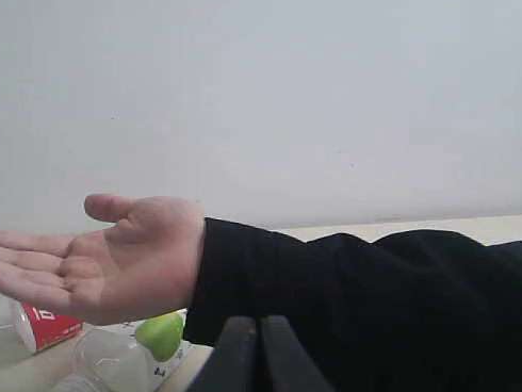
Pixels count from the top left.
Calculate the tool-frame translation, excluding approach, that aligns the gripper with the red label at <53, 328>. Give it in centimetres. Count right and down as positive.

[-18.4, 20.6]

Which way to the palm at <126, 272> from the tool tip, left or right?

left

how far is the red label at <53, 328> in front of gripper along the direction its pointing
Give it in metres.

0.326

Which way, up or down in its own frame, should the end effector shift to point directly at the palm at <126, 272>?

down

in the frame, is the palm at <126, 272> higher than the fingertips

yes

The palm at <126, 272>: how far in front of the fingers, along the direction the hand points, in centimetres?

17.6

